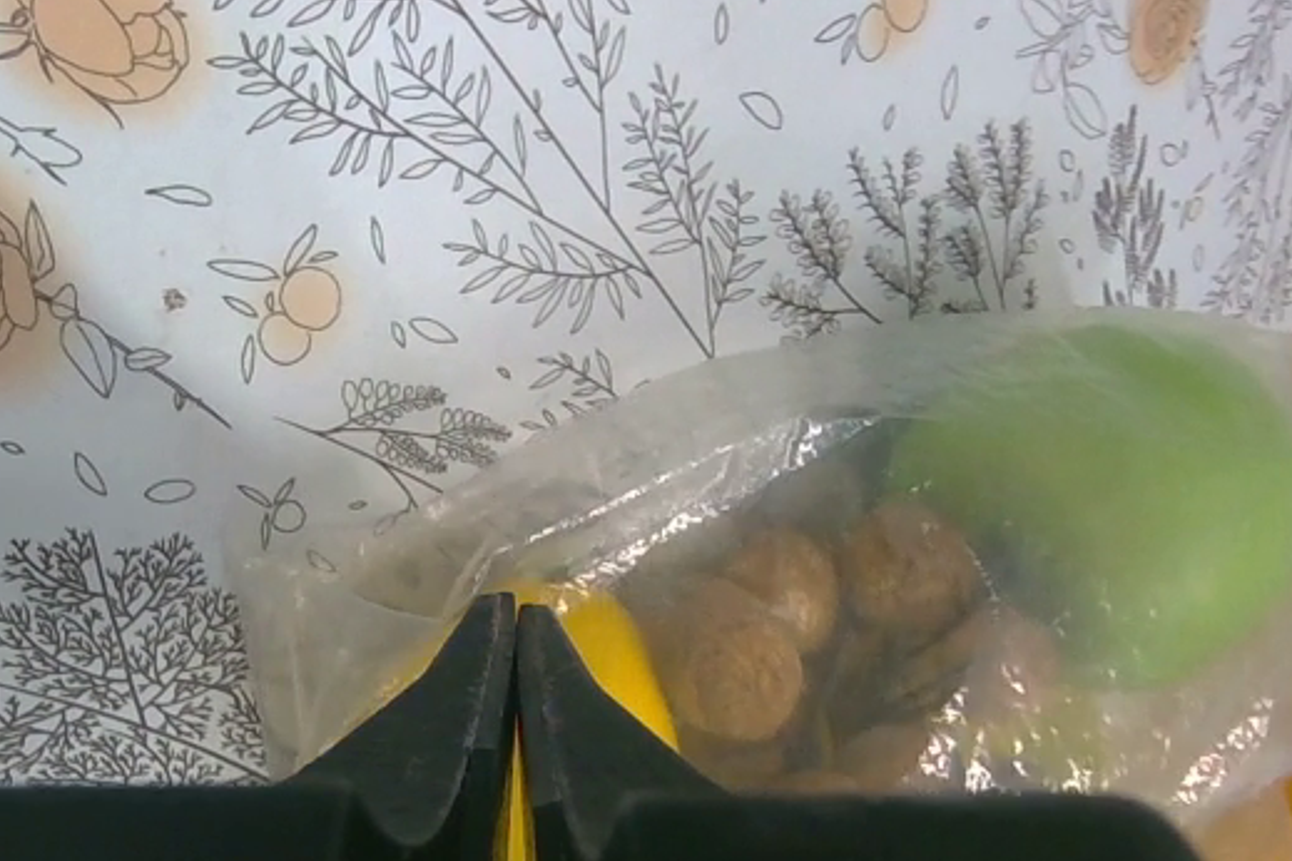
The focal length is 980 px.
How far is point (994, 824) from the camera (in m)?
0.033
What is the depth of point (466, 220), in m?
0.161
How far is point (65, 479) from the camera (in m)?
0.145
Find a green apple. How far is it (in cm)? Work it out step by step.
Location: (1126, 461)
Endpoints: (998, 358), (1263, 617)
Apparent span = √((1263 − 998)² + (617 − 358)²) = 371 px
Actual span ≈ 6.7 cm
Distance = focal length × actual span ÷ apparent span = 980 × 6.7 ÷ 371 = 17.7 cm
